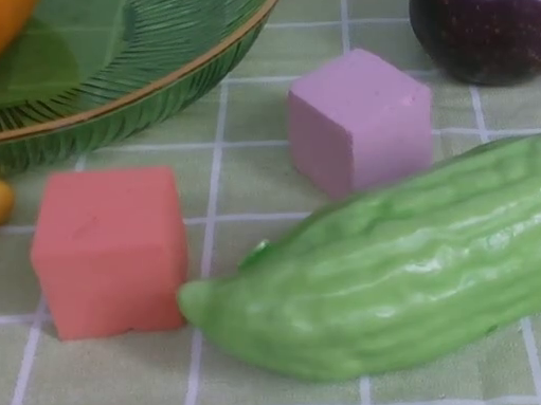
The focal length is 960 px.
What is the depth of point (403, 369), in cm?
27.2
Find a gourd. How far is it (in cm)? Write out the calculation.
Pixel: (435, 258)
Endpoints: (380, 189), (444, 354)
Size in pixels = sqrt((444 - 380)**2 + (354 - 189)**2) = 177 px
Physical size ~ 4.9 cm
Depth = focal length * physical size / size in pixels = 960 * 4.9 / 177 = 26.6 cm
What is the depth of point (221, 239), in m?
0.316
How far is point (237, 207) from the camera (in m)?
0.328
